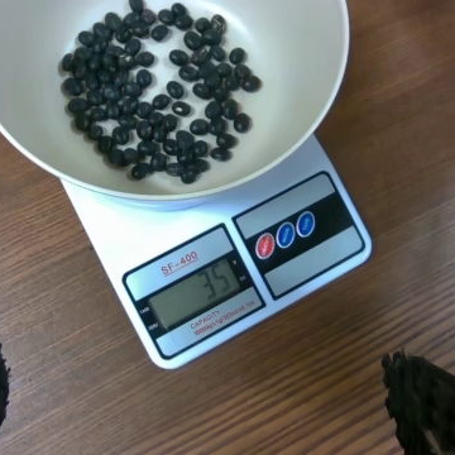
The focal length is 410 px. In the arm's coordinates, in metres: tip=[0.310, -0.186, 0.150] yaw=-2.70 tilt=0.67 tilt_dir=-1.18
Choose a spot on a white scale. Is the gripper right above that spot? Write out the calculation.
White scale: at (215, 263)
Spot straight below the gripper: (195, 338)
Gap right in the image ≈ 0.012 m
Gap up in the image ≈ 0.043 m
Image right, in the arm's axes = (cos(yaw), sin(yaw)) = (cos(-2.70), sin(-2.70)) = (-0.904, -0.427)
Image up, in the arm's axes = (-sin(yaw), cos(yaw)) = (0.427, -0.904)
Move = gap right × image right + gap up × image up = 0.012 × (-0.904, -0.427) + 0.043 × (0.427, -0.904) = (0.008, -0.044) m
Target = tip + move = (0.310, -0.186) + (0.008, -0.044) = (0.318, -0.230) m
Distance to move = √(0.008² + (-0.044)²) = 0.045 m
Lined up (within 0.02 m)? 0.045 ≥ 0.02, so no
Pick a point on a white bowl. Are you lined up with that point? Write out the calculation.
White bowl: at (19, 32)
Spot straight below the gripper: (195, 338)
Gap right in the image ≈ -0.092 m
Gap up in the image ≈ 0.151 m
Image right, in the arm's axes = (cos(yaw), sin(yaw)) = (cos(-2.70), sin(-2.70)) = (-0.904, -0.427)
Image up, in the arm's axes = (-sin(yaw), cos(yaw)) = (0.427, -0.904)
Move = gap right × image right + gap up × image up = -0.092 × (-0.904, -0.427) + 0.151 × (0.427, -0.904) = (0.148, -0.097) m
Target = tip + move = (0.310, -0.186) + (0.148, -0.097) = (0.458, -0.283) m
Distance to move = √(0.148² + (-0.097)²) = 0.177 m
Lined up (within 0.02 m)? 0.177 ≥ 0.02, so no
